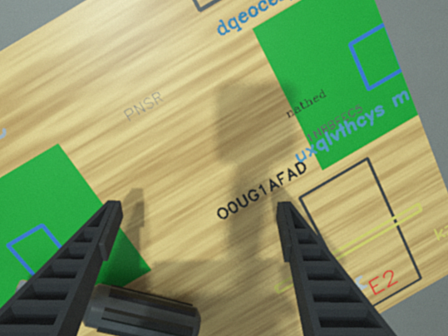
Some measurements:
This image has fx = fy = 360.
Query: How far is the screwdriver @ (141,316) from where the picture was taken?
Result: approximately 20.9 cm
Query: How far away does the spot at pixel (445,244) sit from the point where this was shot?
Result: approximately 25.5 cm
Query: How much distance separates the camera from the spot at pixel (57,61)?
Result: approximately 18.5 cm
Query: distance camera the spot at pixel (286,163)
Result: approximately 22.0 cm
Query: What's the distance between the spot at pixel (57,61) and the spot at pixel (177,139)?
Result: approximately 7.5 cm
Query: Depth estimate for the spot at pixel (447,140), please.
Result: approximately 23.3 cm
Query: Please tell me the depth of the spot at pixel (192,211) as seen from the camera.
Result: approximately 22.0 cm
